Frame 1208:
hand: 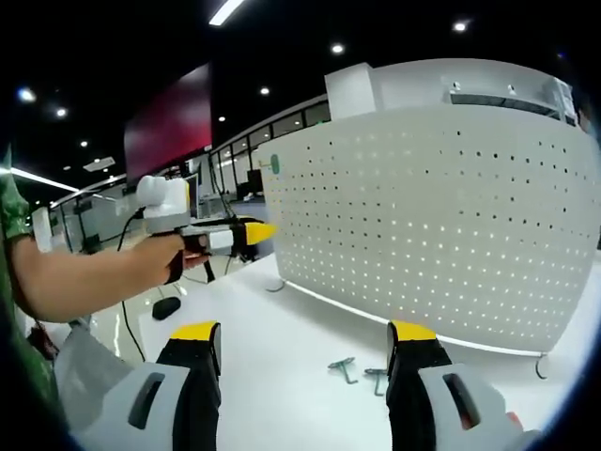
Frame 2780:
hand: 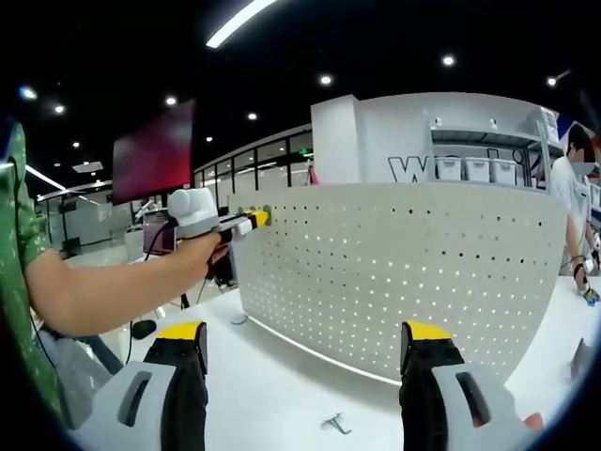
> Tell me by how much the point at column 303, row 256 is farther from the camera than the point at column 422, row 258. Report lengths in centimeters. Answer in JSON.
{"answer_cm": 13.6}
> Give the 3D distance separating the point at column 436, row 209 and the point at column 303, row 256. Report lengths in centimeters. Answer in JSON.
{"answer_cm": 24.3}
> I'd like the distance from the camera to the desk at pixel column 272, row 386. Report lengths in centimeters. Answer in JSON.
{"answer_cm": 30.8}
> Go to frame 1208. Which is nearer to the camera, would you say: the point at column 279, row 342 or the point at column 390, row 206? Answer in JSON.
{"answer": "point at column 390, row 206"}
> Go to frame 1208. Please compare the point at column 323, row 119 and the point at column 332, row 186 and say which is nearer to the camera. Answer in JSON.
{"answer": "point at column 332, row 186"}
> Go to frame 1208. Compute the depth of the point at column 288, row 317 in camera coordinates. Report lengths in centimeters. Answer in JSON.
{"answer_cm": 40.4}
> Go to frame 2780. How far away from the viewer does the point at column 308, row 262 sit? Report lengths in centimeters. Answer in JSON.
{"answer_cm": 36.5}
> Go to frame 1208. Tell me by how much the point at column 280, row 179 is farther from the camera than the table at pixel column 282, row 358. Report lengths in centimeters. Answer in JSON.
{"answer_cm": 12.9}
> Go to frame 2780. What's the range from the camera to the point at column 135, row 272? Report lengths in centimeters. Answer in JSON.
{"answer_cm": 19.6}
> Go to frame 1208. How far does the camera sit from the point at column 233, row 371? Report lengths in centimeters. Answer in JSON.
{"answer_cm": 26.3}
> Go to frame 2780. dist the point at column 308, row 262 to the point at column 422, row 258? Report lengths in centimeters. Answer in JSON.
{"answer_cm": 20.3}
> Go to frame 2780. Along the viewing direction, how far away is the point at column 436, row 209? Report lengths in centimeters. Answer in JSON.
{"answer_cm": 21.3}
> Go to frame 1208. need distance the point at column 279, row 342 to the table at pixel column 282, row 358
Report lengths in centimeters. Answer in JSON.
{"answer_cm": 4.3}
